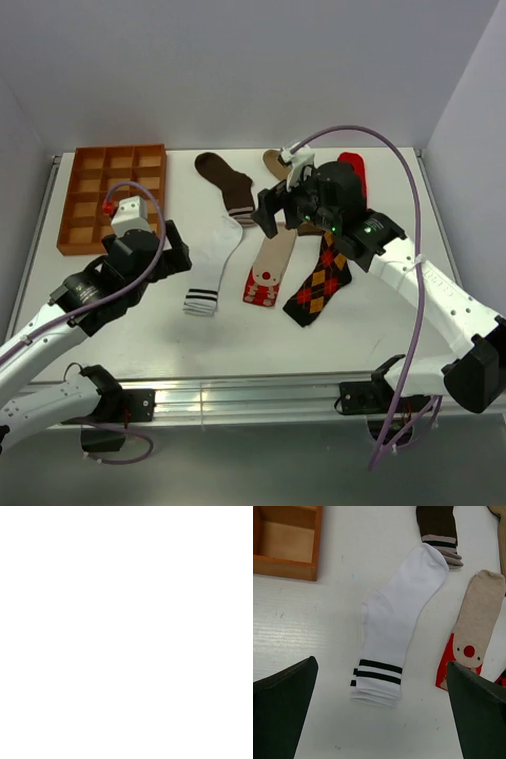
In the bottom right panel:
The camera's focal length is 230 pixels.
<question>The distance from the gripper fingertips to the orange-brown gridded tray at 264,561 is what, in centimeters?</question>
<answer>roughly 25 centimeters</answer>
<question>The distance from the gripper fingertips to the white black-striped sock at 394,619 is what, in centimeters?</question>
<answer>roughly 24 centimeters</answer>
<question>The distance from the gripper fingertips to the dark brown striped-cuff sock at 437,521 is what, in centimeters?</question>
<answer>roughly 38 centimeters</answer>
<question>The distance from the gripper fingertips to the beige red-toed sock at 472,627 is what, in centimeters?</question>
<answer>roughly 31 centimeters</answer>
